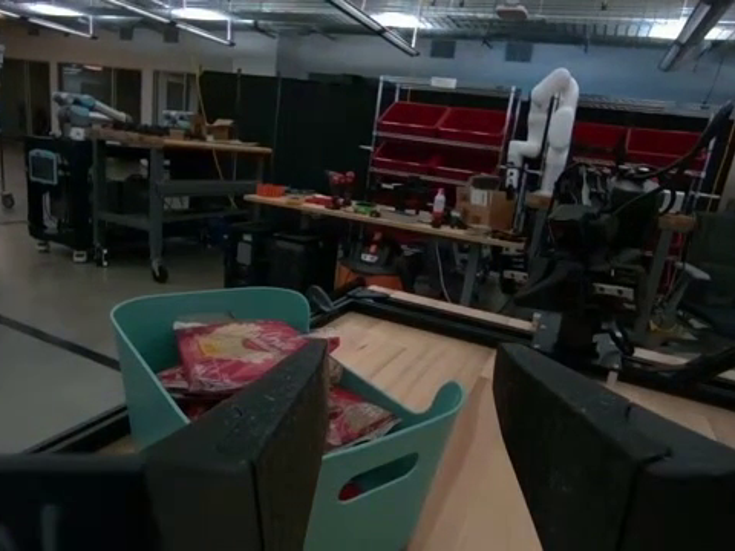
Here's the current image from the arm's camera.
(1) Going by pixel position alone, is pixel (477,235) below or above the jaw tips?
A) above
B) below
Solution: A
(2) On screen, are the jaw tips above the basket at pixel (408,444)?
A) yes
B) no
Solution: A
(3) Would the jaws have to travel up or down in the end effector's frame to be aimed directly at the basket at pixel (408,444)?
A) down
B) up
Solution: A
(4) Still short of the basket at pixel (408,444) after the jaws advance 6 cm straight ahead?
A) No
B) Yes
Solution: B
